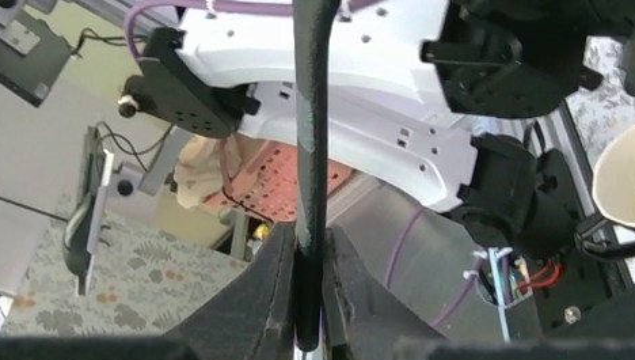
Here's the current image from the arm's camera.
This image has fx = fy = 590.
the depth at pixel (483, 330)?
[A] 0.303m
[B] 0.619m
Answer: B
the depth at pixel (174, 59)?
[A] 0.059m
[B] 0.413m
[C] 0.113m
[D] 0.216m
Answer: B
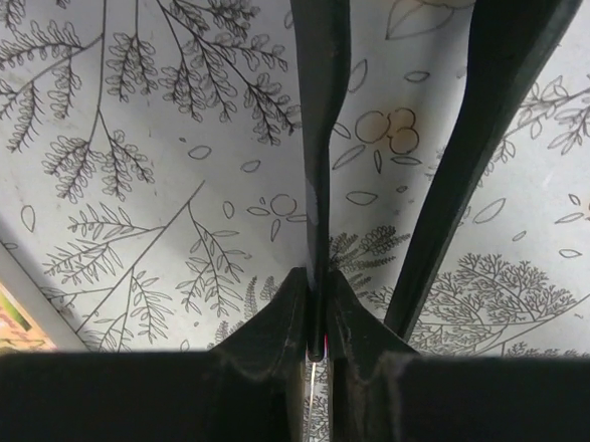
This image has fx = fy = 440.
the depth at pixel (494, 134)?
[A] 0.202m
[B] 0.054m
[C] 0.105m
[D] 0.390m
Answer: C
the depth at pixel (536, 65)?
[A] 0.095m
[B] 0.193m
Answer: A
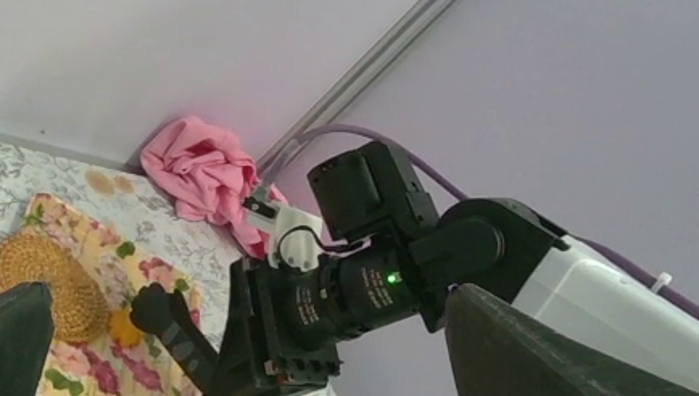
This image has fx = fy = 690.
the depth at pixel (55, 176)?
[A] 3.379m
[B] 0.732m
[C] 7.261m
[D] 1.573m
Answer: B
the depth at pixel (664, 66)?
[A] 1.569m
[B] 0.809m
[C] 0.417m
Answer: B
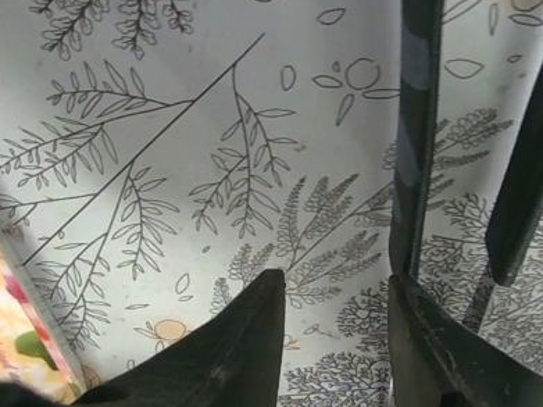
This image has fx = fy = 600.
the depth at pixel (302, 375)?
[A] 0.211m
[B] 0.388m
Answer: A
the depth at pixel (343, 300)?
[A] 0.188m
[B] 0.348m
Answer: A
